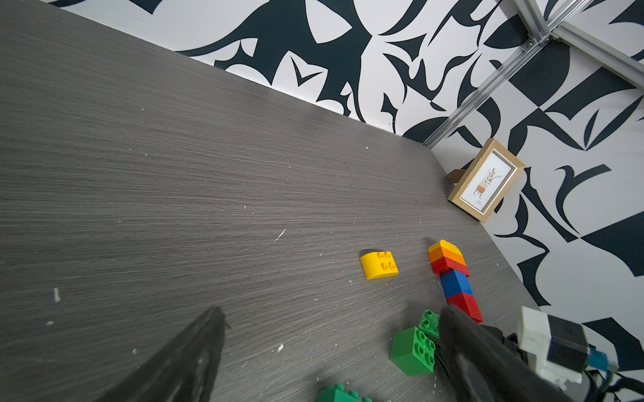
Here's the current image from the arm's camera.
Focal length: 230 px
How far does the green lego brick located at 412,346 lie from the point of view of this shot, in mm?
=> About 256 mm
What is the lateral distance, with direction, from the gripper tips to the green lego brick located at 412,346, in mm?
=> Right: 96 mm
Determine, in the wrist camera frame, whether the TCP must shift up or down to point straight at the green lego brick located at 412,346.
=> Down
